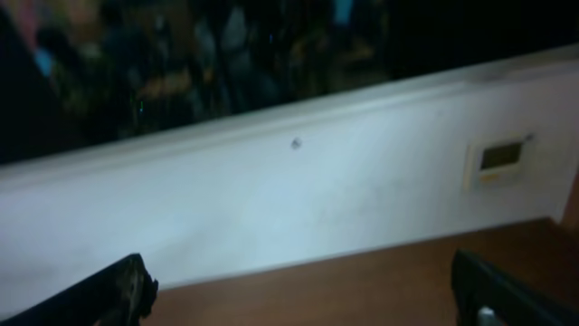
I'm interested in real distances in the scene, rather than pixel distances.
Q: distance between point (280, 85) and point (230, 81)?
90 mm
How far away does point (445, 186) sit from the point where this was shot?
Its depth is about 640 mm.
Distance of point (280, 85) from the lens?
535 mm or so.
